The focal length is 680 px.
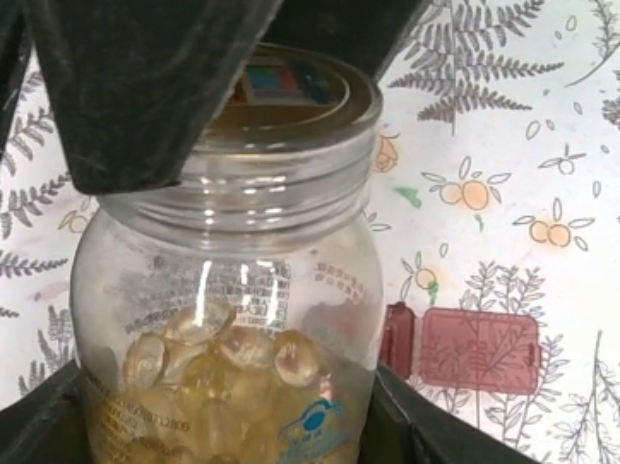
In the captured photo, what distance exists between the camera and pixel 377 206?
0.279 metres

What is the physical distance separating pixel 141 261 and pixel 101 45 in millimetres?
28

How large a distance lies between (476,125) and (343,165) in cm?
23.0

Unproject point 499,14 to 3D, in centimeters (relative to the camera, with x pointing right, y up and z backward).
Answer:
(8.4, 9.7, -32.1)

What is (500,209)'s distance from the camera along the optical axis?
28.4cm

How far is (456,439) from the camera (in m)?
0.095

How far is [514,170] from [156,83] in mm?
245

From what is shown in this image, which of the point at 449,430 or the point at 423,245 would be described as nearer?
the point at 449,430

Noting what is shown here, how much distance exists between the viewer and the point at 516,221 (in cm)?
28.3

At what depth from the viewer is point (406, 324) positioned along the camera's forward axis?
242mm

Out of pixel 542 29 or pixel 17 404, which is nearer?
pixel 17 404

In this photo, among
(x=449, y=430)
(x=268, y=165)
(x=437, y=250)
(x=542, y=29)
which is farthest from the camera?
(x=542, y=29)

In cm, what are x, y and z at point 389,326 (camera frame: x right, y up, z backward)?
(2.8, -3.4, -24.2)

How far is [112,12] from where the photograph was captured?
0.066 meters

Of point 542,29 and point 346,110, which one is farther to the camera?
point 542,29

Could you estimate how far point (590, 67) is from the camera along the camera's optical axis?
12.37 inches

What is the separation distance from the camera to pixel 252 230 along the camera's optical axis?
3.14 inches

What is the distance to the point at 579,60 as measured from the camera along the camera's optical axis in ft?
1.033

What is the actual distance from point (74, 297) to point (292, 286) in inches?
1.39

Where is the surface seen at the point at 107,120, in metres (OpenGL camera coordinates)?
(-0.022, 0.012, -0.070)

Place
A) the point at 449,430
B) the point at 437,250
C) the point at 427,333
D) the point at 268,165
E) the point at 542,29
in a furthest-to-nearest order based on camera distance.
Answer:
the point at 542,29 > the point at 437,250 > the point at 427,333 > the point at 449,430 > the point at 268,165

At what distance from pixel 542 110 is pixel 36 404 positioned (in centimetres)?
25.9

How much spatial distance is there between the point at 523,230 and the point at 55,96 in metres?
0.239
